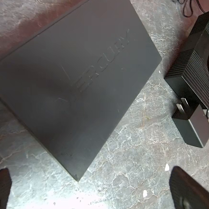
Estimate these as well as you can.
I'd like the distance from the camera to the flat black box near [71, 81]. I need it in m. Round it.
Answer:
0.13 m
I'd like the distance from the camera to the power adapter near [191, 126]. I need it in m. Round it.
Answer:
0.21 m
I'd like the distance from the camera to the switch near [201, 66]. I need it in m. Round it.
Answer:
0.24 m
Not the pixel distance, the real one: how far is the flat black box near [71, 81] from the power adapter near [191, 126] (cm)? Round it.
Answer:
18 cm
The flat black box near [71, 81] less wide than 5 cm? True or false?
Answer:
false
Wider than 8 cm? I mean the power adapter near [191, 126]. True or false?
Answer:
false
